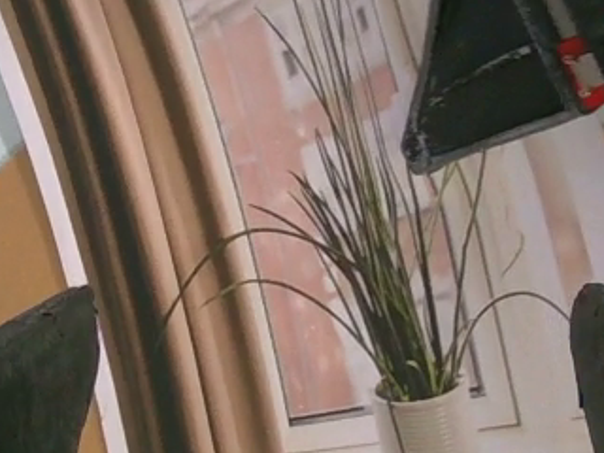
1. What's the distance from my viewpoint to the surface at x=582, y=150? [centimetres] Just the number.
30.1
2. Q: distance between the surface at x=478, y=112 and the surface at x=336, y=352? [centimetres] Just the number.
15.6
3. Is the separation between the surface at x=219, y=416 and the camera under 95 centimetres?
Yes
